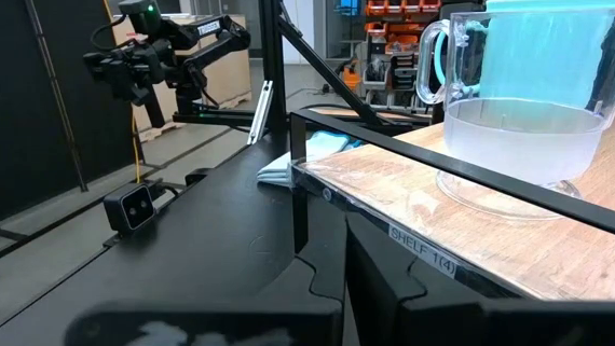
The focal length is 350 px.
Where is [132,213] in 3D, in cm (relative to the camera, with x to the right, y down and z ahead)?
(-20.9, 4.9, 41.5)

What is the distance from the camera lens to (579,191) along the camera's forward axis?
18.5 centimetres

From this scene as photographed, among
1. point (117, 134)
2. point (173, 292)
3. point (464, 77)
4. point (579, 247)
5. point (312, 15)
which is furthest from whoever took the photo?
point (312, 15)

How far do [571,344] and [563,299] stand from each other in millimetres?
102

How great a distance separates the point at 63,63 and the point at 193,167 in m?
1.035

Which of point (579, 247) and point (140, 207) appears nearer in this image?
point (579, 247)

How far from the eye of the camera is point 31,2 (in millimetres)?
1884

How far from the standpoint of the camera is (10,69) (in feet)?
6.086

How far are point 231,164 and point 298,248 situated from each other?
382 mm

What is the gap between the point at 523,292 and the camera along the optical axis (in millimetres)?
118

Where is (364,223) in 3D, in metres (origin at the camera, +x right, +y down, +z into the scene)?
(0.015, 0.013, 0.093)

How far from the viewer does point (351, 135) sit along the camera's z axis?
0.170 metres

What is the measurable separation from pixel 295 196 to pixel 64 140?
247.3 centimetres

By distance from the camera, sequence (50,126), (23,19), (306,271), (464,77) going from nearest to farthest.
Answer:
(306,271), (464,77), (23,19), (50,126)

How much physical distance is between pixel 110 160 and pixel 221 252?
2485 mm

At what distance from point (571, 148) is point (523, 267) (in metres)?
0.061

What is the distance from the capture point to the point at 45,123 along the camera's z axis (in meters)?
2.055

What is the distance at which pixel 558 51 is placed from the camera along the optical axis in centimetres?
14.1

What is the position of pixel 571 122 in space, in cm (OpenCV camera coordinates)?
(11.3, -2.2, 14.8)

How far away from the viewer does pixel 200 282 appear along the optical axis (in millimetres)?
337

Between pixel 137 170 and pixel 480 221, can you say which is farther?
pixel 137 170

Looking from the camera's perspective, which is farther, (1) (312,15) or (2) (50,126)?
(1) (312,15)

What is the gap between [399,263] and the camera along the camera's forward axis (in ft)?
0.226
